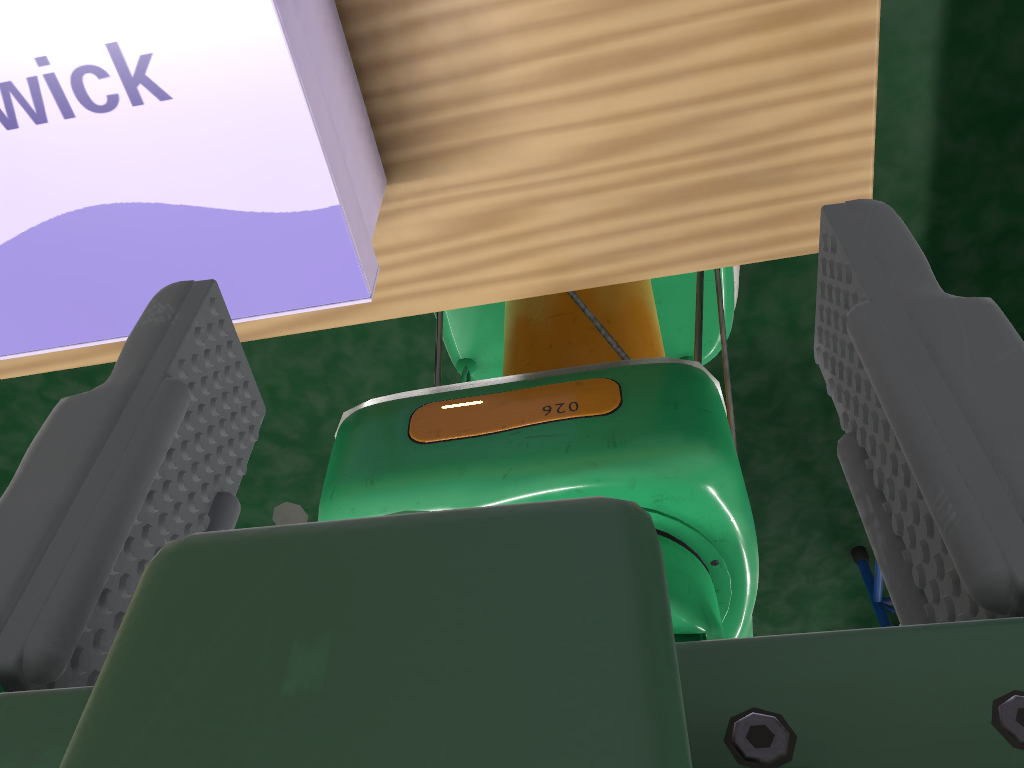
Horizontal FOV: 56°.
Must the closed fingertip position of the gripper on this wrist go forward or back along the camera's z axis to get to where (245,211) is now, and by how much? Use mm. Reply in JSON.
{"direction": "forward", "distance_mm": 275}

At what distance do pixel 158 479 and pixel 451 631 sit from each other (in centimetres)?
9.0

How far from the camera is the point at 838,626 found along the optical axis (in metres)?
2.06

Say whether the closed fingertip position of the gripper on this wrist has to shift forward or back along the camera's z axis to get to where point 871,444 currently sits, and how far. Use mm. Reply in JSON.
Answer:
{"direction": "back", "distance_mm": 31}

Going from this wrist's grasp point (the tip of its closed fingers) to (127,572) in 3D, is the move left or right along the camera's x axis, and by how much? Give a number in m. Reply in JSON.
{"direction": "left", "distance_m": 0.049}

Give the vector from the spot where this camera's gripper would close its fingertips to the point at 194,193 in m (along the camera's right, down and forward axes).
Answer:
(-0.143, -0.074, 0.270)

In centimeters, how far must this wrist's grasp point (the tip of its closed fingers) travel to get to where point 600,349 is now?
73.0

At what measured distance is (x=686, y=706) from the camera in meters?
0.07

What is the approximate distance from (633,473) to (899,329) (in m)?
0.52

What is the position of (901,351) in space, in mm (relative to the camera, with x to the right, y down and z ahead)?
(46, -4, 113)

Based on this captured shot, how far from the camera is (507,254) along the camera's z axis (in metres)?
0.58

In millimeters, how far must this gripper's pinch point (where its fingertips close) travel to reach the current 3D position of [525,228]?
419

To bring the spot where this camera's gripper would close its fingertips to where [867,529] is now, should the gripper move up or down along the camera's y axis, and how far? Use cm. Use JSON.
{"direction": "down", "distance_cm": 3.0}

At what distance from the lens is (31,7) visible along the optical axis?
0.38 metres

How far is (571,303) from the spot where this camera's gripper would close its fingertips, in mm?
795

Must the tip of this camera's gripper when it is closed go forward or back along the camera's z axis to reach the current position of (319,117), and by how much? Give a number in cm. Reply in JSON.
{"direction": "forward", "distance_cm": 26.0}

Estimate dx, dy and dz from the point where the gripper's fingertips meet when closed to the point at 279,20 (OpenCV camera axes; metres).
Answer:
(-0.094, -0.134, 0.224)

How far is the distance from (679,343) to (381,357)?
1.935 feet

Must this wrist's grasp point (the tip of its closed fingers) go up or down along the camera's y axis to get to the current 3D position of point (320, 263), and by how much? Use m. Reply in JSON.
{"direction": "up", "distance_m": 0.045}

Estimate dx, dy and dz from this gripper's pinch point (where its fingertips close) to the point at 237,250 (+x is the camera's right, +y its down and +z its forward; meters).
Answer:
(-0.129, -0.051, 0.287)
